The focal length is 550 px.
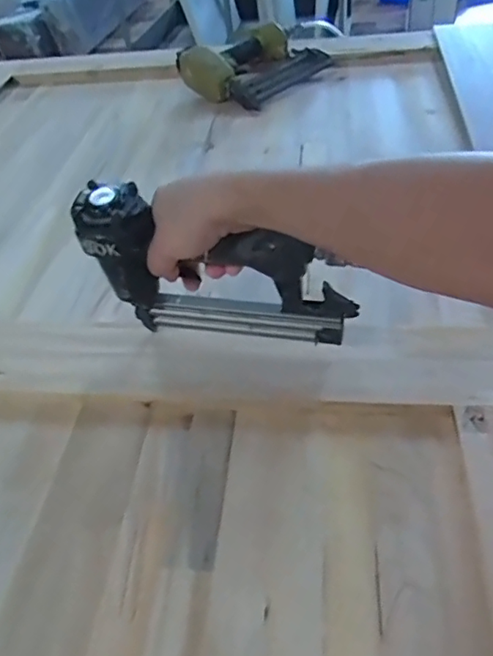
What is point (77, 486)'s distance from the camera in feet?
1.580

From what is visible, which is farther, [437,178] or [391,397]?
[391,397]

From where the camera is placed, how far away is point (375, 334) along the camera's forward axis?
544 mm

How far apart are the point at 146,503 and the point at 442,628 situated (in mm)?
242

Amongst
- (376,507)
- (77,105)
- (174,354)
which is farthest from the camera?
(77,105)

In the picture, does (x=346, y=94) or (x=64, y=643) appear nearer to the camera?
(x=64, y=643)

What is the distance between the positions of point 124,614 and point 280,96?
876 millimetres

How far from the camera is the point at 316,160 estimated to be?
2.775 feet

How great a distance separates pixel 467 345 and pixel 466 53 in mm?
747

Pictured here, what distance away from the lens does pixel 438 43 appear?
106.9 centimetres

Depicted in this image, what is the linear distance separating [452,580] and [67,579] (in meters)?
0.287

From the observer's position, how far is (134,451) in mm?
503

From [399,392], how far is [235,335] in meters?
0.164

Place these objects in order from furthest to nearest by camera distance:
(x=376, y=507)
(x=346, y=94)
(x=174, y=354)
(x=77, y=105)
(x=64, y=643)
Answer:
(x=77, y=105)
(x=346, y=94)
(x=174, y=354)
(x=376, y=507)
(x=64, y=643)

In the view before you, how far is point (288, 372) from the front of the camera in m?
0.526

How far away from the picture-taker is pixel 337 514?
0.437 meters

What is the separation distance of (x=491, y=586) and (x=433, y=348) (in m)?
0.214

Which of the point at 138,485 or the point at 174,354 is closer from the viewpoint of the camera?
the point at 138,485

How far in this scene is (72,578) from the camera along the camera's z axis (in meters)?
0.421

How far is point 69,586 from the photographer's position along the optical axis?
0.416 metres

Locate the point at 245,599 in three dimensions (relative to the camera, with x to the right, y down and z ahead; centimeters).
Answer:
(-0.1, 19.9, 40.2)

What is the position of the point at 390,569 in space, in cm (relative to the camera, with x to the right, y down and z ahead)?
(10.7, 18.0, 41.0)

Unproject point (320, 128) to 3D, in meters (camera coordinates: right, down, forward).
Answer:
(0.124, -0.334, 0.923)
